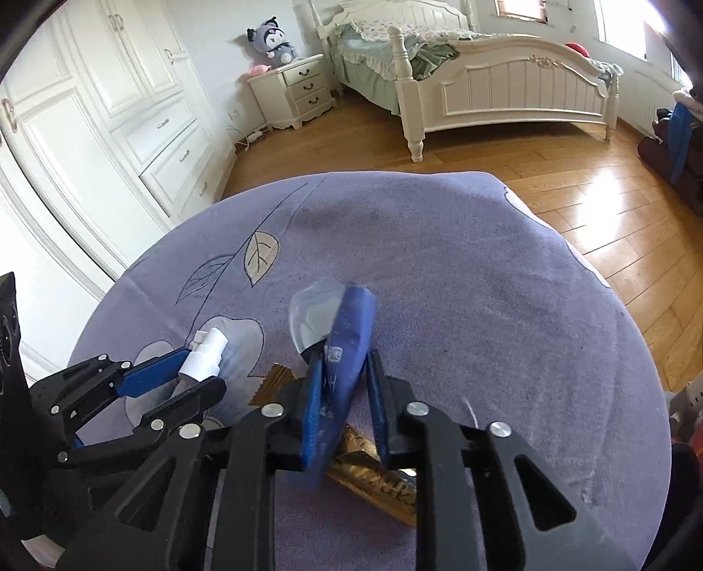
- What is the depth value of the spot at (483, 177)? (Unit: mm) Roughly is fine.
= 192
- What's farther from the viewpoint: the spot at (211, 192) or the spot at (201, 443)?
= spot at (211, 192)
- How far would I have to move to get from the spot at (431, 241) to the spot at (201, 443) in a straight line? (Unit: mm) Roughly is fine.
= 156
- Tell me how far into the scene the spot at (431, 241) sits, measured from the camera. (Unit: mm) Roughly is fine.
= 160
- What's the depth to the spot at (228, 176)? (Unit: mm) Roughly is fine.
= 1730
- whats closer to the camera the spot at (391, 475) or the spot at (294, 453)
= spot at (294, 453)
